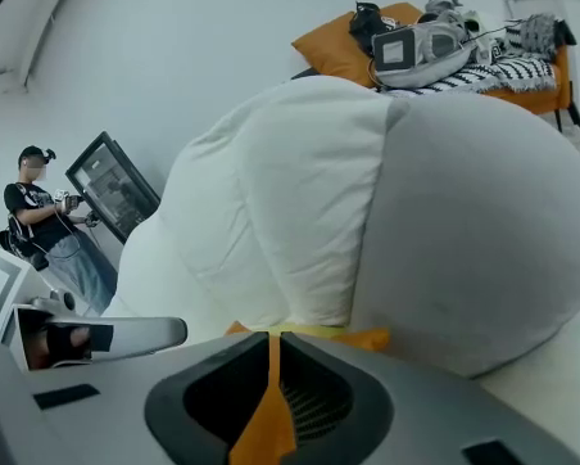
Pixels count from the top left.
Determine whether the monitor at (116, 189) is positioned farther from the camera than the spot at (359, 118).
Answer:
yep
Roughly how far is the spot at (332, 375) from the monitor at (116, 189) in the actual scene in cm? No need to be exact.
Answer:
140
Estimate how far from the lens the spot at (398, 76) is. Give it in cm. No need to be exact.
Answer:
57
Estimate how far from the lens the spot at (168, 305) is. Give it in cm. No need to be exact.
Answer:
35
farther from camera: the spot at (332, 375) than the spot at (177, 267)?
Answer:
nope
So how far away from us is the spot at (268, 296) in this picture in cm? No need to be exact.
Answer:
33
